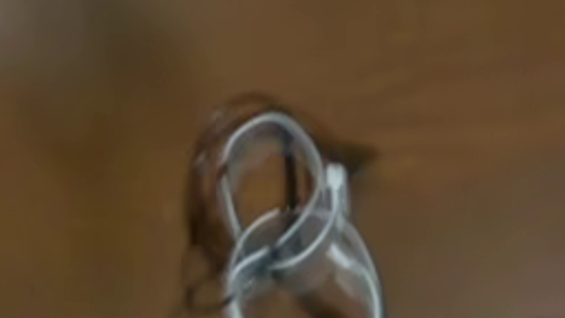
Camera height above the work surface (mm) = 377
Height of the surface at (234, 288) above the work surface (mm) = 0
